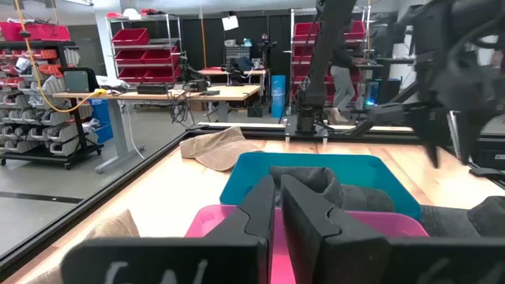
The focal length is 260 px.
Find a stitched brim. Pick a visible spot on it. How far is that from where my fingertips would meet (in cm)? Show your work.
Where the fingertips would meet: pixel (278, 189), depth: about 11.0 cm
Stitched brim: pixel (219, 160), depth: about 61.9 cm
Ahead = object depth - fingertip depth = 61.9 - 11.0 = 50.9 cm
Right of the fingertips: about -9.5 cm
Down from the fingertips: about 2.0 cm
Straight-line distance = sqrt(ahead^2 + right^2 + down^2) = sqrt(50.9^2 + (-9.5)^2 + 2.0^2) = 51.8 cm
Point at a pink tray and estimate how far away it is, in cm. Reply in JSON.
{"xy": [393, 224], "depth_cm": 29.6}
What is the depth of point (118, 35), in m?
5.062
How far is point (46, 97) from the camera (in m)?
2.438
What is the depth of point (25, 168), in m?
2.883
